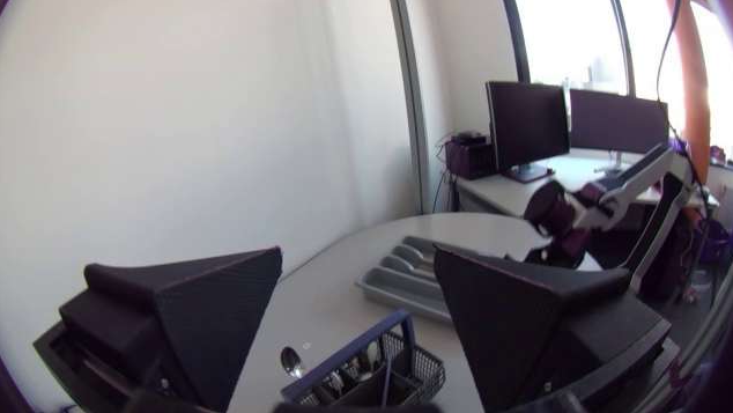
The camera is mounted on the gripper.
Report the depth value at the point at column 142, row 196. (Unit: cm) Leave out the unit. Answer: 44.4
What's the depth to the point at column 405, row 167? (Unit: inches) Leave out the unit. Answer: 56.3
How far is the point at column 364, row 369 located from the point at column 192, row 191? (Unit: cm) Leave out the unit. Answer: 56.5
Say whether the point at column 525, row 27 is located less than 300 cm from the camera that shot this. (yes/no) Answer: yes
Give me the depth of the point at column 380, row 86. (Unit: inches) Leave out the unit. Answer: 45.8
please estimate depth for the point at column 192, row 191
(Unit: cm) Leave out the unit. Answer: 55.9
